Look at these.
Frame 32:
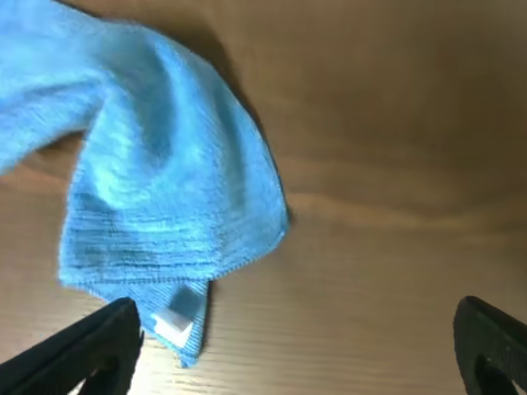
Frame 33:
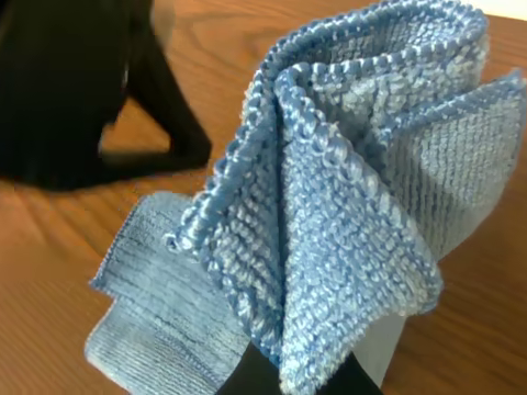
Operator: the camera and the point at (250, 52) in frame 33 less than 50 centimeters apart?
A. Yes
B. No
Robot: A.
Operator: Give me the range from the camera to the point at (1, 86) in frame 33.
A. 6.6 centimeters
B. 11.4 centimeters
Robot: A.
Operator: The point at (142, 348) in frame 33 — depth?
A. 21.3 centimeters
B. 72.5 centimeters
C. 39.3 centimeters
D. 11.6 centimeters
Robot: A.
